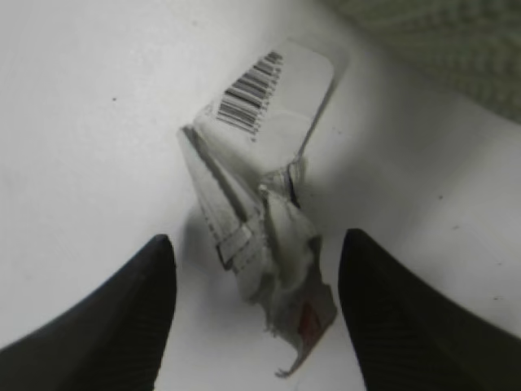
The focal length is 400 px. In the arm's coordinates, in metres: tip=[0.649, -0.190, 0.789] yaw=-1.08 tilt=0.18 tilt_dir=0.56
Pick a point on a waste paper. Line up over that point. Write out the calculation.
Waste paper: pixel (261, 220)
Where the gripper would land: (258, 264)
Error right in the picture: about 0.000 m
Error up in the picture: about 0.016 m
Picture right, in the arm's axes = (cos(yaw), sin(yaw)) = (cos(-1.08), sin(-1.08)) = (0.471, -0.882)
Picture up, in the arm's axes = (-sin(yaw), cos(yaw)) = (0.882, 0.471)
Move = error right * picture right + error up * picture up = 0.000 * (0.471, -0.882) + 0.016 * (0.882, 0.471) = (0.014, 0.008) m
New position = tip + move = (0.649, -0.190) + (0.014, 0.008) = (0.663, -0.182) m
Distance to move = sqrt(0.014^2 + 0.008^2) = 0.016 m
Lined up to begin with (within 0.02 m)? 0.016 < 0.02, so yes
